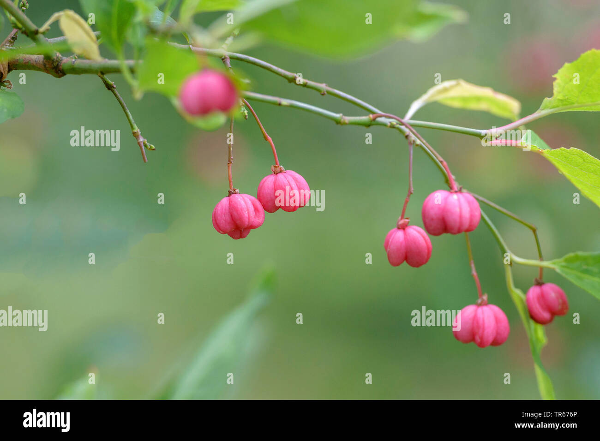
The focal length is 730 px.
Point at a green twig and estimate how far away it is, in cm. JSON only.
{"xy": [129, 117], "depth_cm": 17.2}
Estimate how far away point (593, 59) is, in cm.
16.9
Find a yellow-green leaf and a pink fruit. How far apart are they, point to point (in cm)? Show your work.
Yellow-green leaf: at (468, 99), depth ~ 18.1 cm
Pink fruit: at (450, 212), depth ~ 17.2 cm
Gap in the image plane ~ 2.9 cm
Depth gap = 18.1 - 17.2 = 0.9 cm
Distance = sqrt(gap in the image plane**2 + depth gap**2) = sqrt(2.9**2 + 0.9**2) = 3.0 cm
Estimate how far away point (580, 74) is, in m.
0.17
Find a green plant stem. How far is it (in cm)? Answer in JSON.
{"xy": [323, 88], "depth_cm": 16.5}
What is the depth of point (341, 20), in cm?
10.7
